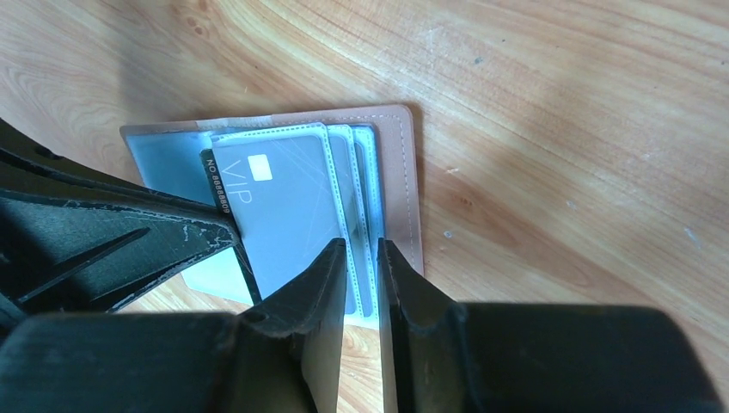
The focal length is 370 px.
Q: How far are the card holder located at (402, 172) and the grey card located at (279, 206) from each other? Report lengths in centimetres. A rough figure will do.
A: 5
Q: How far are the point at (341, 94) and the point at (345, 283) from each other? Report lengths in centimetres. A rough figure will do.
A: 8
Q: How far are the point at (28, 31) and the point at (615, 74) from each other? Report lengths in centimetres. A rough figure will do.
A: 31
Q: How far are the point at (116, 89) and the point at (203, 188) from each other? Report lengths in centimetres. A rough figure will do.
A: 9
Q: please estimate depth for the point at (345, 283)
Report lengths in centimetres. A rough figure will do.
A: 16
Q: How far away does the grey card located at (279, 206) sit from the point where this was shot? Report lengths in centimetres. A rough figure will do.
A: 16
